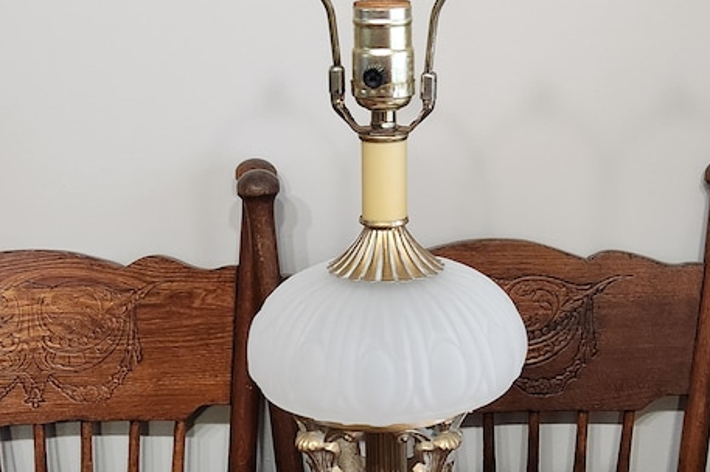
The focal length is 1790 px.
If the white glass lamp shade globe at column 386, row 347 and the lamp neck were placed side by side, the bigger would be the white glass lamp shade globe.
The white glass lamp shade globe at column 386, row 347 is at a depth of 100 centimeters.
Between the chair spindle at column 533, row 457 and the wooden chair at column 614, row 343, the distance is 12 centimeters.
